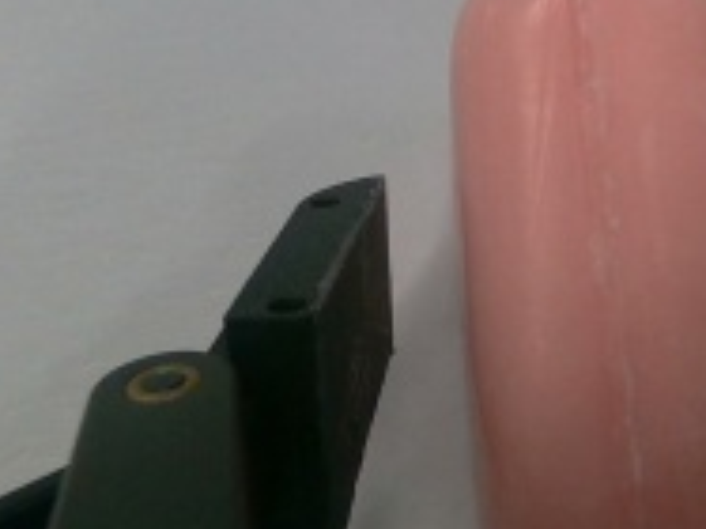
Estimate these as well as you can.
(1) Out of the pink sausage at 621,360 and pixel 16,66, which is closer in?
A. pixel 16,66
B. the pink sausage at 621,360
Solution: B
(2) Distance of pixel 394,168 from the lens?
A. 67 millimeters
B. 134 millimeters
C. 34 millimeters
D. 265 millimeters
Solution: B
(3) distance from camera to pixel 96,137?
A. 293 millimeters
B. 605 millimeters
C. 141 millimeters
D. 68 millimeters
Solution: C
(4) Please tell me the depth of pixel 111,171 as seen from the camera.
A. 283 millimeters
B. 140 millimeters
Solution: B
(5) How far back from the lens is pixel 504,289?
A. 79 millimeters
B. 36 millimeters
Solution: A
